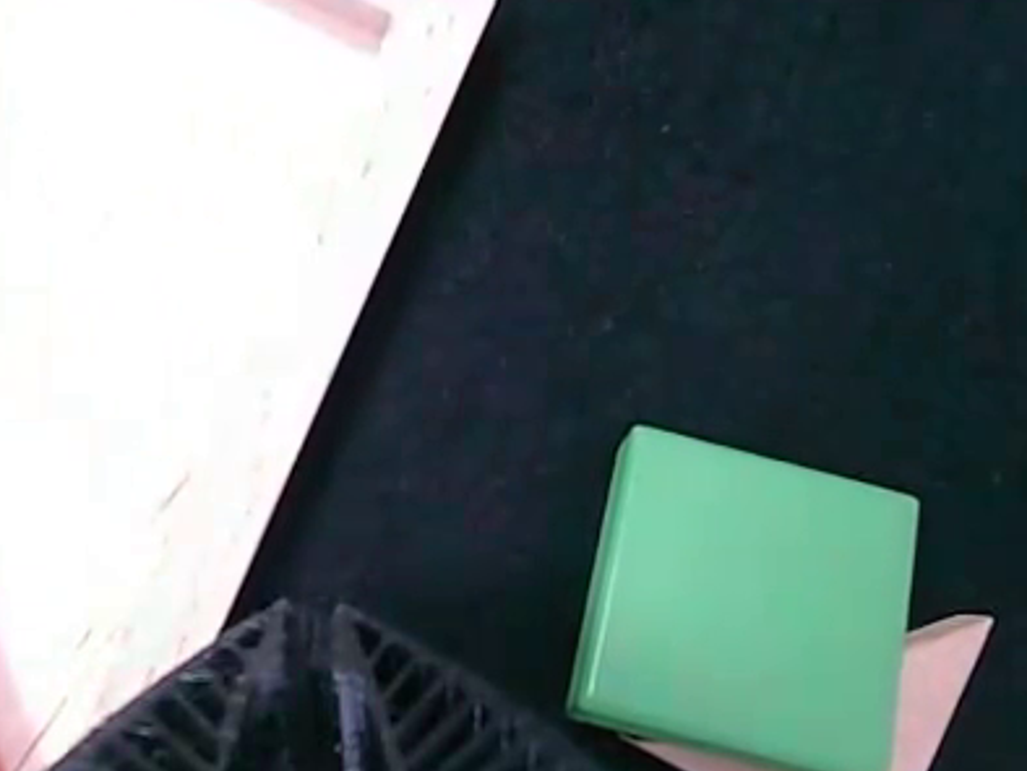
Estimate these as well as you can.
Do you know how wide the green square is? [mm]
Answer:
36 mm
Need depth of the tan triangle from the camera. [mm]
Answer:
142 mm
